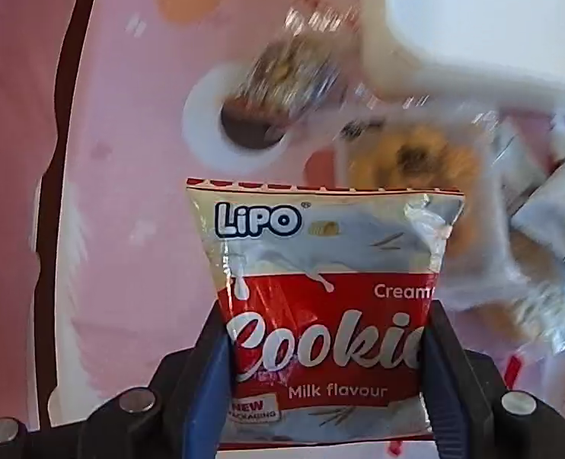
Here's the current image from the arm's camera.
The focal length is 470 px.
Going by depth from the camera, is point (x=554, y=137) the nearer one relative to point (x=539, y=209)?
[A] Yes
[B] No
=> [B] No
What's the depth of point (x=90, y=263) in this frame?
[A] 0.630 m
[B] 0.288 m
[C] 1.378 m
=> [B] 0.288 m
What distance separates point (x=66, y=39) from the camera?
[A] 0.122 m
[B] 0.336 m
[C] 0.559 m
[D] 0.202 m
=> [C] 0.559 m
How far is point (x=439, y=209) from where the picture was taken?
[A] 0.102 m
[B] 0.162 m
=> [A] 0.102 m
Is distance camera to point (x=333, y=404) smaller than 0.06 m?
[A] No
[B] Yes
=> [A] No
